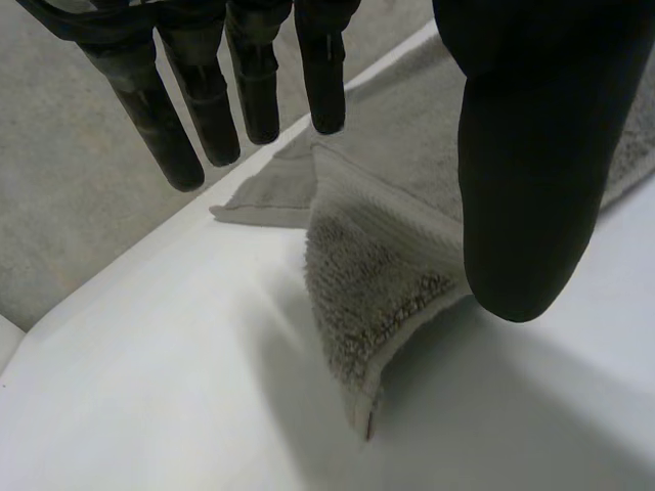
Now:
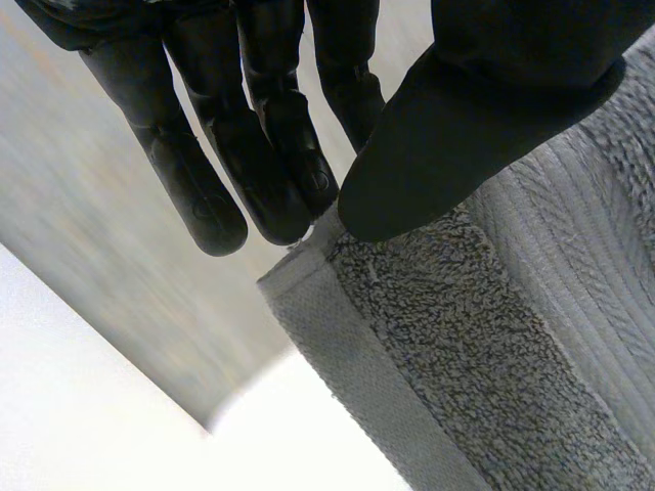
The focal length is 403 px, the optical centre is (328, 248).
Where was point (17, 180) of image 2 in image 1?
out of view
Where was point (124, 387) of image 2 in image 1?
out of view
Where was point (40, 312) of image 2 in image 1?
out of view
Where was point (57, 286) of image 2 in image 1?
out of view
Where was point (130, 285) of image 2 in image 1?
out of view
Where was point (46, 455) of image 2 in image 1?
out of view
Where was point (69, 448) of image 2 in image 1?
out of view
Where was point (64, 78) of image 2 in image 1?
out of view
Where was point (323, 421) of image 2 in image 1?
[136, 294]
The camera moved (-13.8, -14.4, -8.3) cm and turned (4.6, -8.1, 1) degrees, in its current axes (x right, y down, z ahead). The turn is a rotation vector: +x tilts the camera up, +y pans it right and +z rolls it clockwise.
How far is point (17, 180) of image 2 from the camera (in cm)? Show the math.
Match in image 1: out of view, so can't triangulate
Depth ≈ 58.3 cm
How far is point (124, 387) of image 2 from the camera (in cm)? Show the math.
Match in image 1: out of view, so can't triangulate
Depth ≈ 59.6 cm
